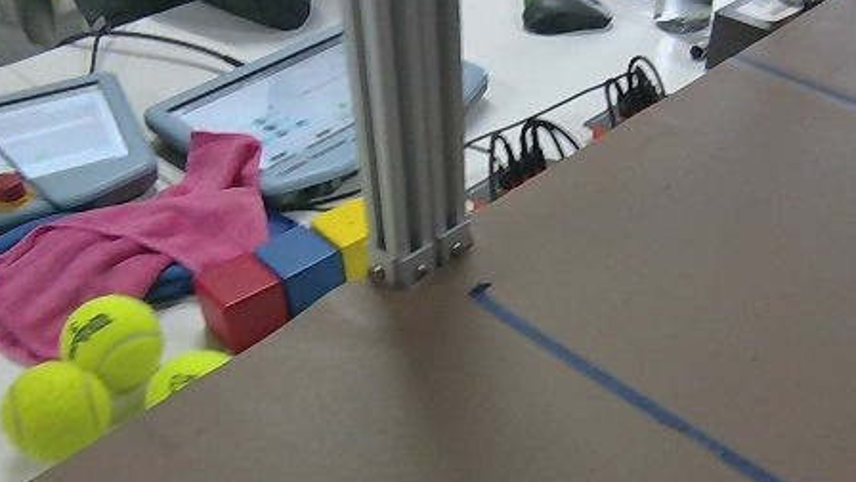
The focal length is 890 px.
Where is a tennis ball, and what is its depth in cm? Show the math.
Position in the image: (109, 337)
Edges: (75, 311), (156, 365)
Size in pixels = √((156 − 75)² + (365 − 311)²) = 97 px
True size ≈ 6.6 cm
Distance = focal length × true size / size in pixels = 890 × 6.6 / 97 = 60.6 cm
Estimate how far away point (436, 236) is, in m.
0.561
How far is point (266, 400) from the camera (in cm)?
48.2
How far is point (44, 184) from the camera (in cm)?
78.6
